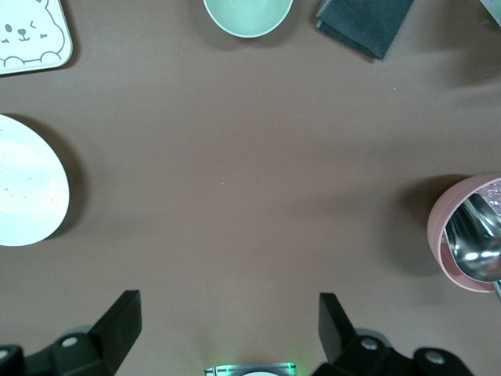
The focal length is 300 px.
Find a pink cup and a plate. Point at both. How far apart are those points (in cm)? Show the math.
Pink cup: pixel (449, 201), depth ~ 46.4 cm
Plate: pixel (34, 180), depth ~ 50.9 cm
Offset in the image plane ~ 67.6 cm
Depth offset = 50.9 - 46.4 = 4.5 cm
Straight-line distance = sqrt(offset in the image plane**2 + depth offset**2) = sqrt(67.6**2 + 4.5**2) = 67.7 cm
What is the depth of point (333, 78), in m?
0.468
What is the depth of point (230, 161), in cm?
50.8
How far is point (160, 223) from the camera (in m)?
0.542
